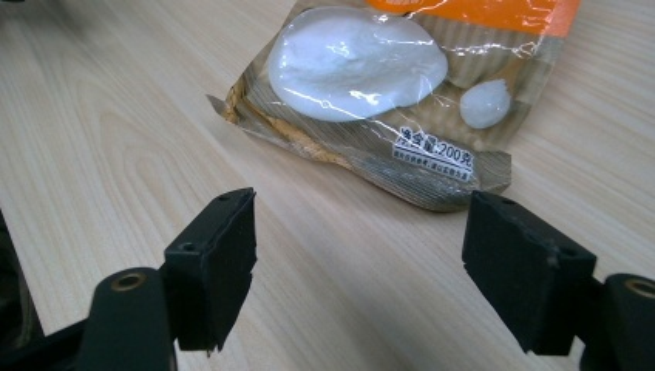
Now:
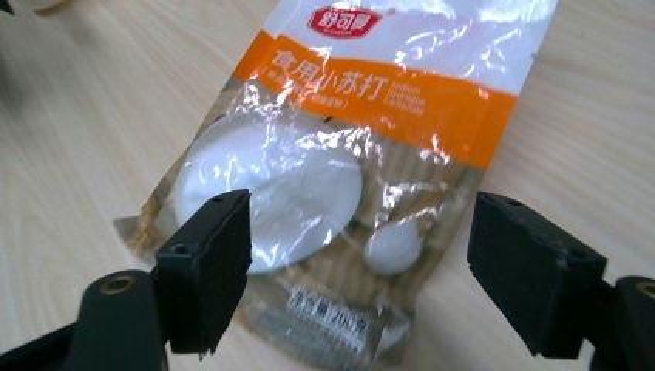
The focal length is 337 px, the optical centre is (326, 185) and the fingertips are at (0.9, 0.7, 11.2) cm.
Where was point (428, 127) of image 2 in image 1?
[508, 15]
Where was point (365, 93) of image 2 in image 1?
out of view
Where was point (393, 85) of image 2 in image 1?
out of view
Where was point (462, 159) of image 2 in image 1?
[542, 31]
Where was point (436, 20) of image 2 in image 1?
out of view
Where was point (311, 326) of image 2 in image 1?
[416, 165]
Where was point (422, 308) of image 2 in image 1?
[514, 159]
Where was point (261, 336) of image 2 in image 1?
[364, 178]
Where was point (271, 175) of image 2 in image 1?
[361, 53]
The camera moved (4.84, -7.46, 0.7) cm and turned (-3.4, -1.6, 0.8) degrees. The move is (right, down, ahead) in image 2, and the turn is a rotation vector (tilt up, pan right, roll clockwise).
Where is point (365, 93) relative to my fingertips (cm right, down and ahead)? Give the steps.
In image 1: out of view, so can't triangulate
Depth ≈ 17.1 cm
Right of the camera = (x − centre x) × depth ÷ focal length = (365 − 326) × 17.1 ÷ 337 = 2.0 cm
Down from the camera = (y − centre y) × depth ÷ focal length = (93 − 185) × 17.1 ÷ 337 = -4.7 cm
From the fingertips = (right, down, depth) − fingertips = (2.0, -4.7, 17.1) − (0.9, 0.7, 11.2) = (1.1, -5.4, 5.9) cm
Would closing now pinch that exact spot? no
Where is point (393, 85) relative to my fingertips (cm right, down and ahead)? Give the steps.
In image 1: out of view, so can't triangulate
Depth ≈ 16.7 cm
Right of the camera = (x − centre x) × depth ÷ focal length = (393 − 326) × 16.7 ÷ 337 = 3.3 cm
Down from the camera = (y − centre y) × depth ÷ focal length = (85 − 185) × 16.7 ÷ 337 = -5.0 cm
From the fingertips = (right, down, depth) − fingertips = (3.3, -5.0, 16.7) − (0.9, 0.7, 11.2) = (2.4, -5.7, 5.5) cm
Would closing now pinch that exact spot? no
